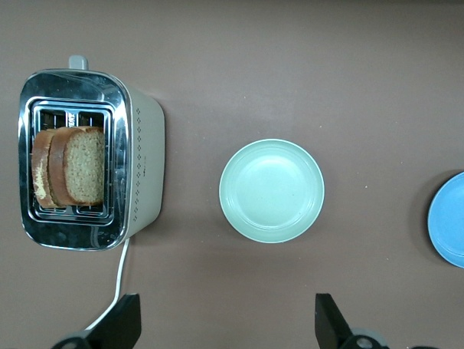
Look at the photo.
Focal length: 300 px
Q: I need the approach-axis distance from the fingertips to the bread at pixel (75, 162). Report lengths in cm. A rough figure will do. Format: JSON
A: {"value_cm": 22}
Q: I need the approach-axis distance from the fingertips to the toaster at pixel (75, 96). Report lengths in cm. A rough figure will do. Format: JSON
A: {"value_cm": 24}
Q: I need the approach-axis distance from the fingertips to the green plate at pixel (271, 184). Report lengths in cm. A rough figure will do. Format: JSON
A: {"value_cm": 42}
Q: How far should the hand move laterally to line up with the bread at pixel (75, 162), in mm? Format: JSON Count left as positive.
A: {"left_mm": 209}
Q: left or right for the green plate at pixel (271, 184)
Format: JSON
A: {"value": "right"}
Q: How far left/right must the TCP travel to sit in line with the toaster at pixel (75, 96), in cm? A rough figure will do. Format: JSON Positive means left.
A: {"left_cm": 22}
